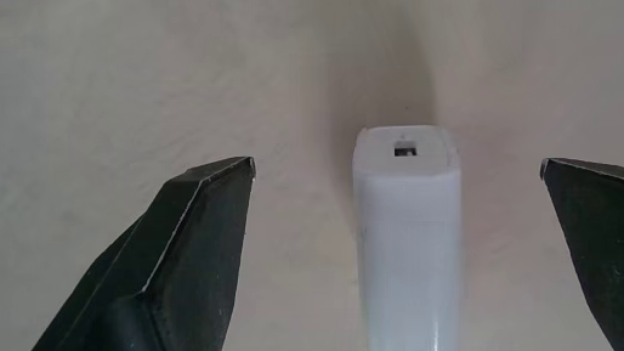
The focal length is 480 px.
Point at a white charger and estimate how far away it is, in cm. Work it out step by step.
Pixel: (406, 239)
Edge pixels: (358, 250), (460, 250)
Span in pixels = 460 - 358 = 102 px
Real span: about 2.2 cm
Depth = focal length * real span / span in pixels = 480 * 2.2 / 102 = 10.4 cm
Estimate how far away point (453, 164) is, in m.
0.102
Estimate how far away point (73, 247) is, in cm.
14.4
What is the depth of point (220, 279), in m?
0.081
